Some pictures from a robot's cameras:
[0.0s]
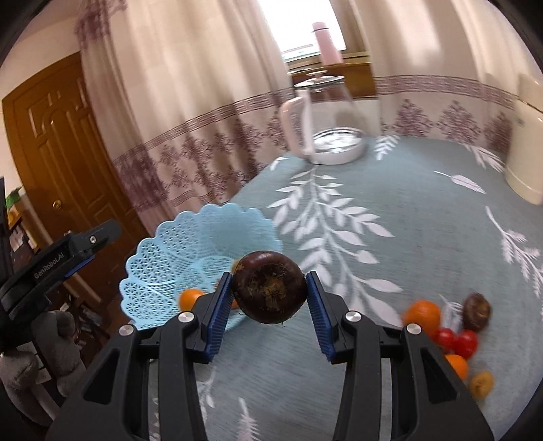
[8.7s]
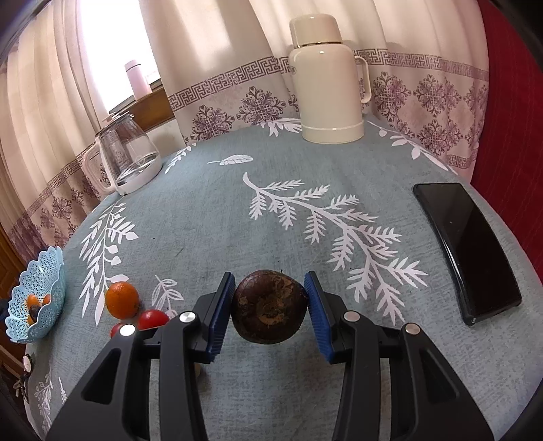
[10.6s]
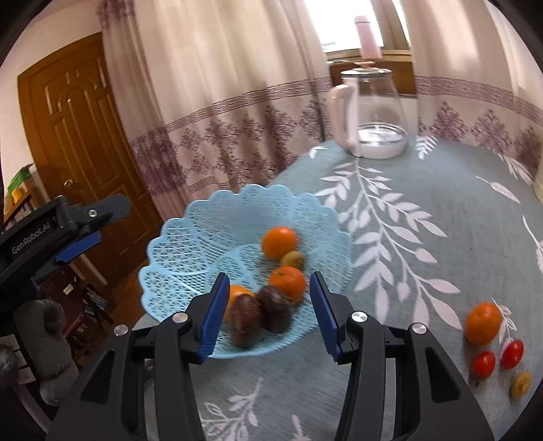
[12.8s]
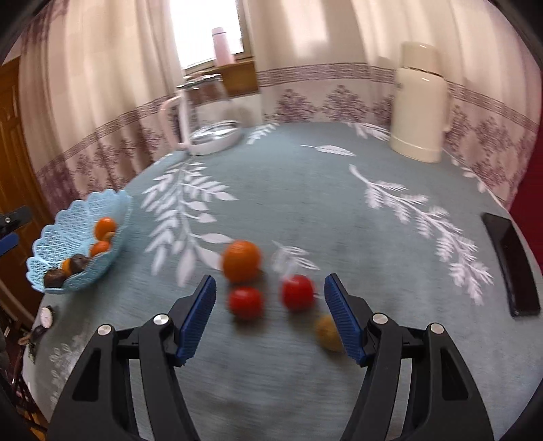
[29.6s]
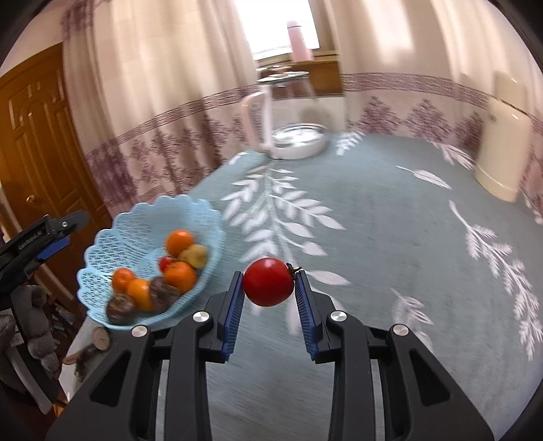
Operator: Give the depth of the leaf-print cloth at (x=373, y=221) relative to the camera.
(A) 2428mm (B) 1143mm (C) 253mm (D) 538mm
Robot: C
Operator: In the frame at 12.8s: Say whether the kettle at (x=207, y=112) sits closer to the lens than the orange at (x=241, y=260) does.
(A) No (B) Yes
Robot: A
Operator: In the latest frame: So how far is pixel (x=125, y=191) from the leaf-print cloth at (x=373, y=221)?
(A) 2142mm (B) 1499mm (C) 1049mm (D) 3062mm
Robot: B
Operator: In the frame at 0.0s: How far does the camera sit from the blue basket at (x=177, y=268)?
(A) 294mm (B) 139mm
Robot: A
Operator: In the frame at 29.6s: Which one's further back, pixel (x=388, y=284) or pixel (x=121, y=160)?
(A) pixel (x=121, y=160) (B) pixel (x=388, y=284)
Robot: A
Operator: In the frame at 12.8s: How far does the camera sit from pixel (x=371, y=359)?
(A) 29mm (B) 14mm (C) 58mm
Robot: C
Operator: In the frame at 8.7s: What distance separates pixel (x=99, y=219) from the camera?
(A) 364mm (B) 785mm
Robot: A
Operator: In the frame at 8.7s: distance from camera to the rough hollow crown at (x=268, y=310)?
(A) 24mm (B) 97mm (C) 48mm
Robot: B
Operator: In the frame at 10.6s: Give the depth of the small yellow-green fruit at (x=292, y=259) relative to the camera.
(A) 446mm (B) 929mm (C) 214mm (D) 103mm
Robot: C
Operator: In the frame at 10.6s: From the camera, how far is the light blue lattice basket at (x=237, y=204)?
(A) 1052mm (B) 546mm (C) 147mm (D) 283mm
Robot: D
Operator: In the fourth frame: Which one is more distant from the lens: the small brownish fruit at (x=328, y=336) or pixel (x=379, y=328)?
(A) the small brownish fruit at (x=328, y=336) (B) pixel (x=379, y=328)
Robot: A
